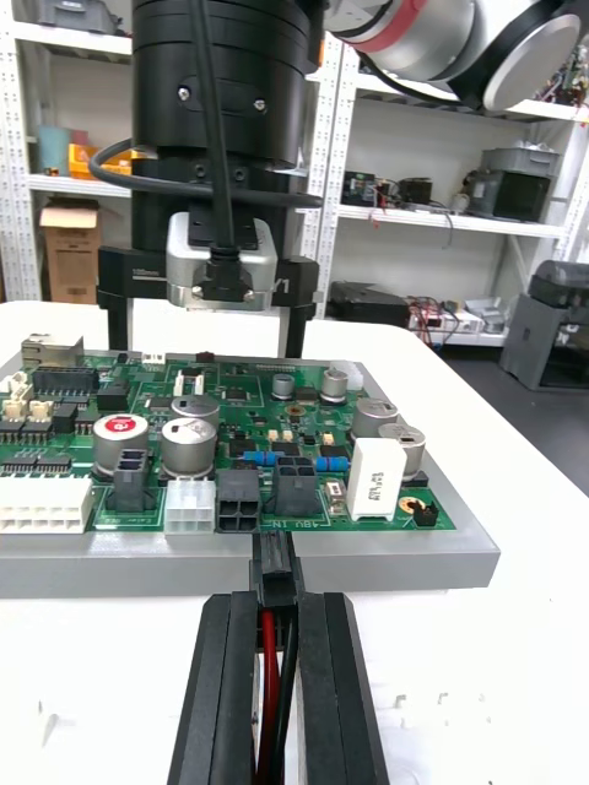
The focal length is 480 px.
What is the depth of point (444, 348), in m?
2.693
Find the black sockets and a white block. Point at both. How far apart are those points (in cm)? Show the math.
Black sockets: at (239, 509), depth: about 14.5 cm
White block: at (374, 475), depth: about 15.3 cm
Gap in the image plane: about 4.3 cm
Depth gap = 15.3 - 14.5 = 0.8 cm
Distance = sqrt(gap in the image plane^2 + depth gap^2) = sqrt(4.3^2 + 0.8^2) = 4.4 cm
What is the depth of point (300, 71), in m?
0.250
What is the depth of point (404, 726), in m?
0.172
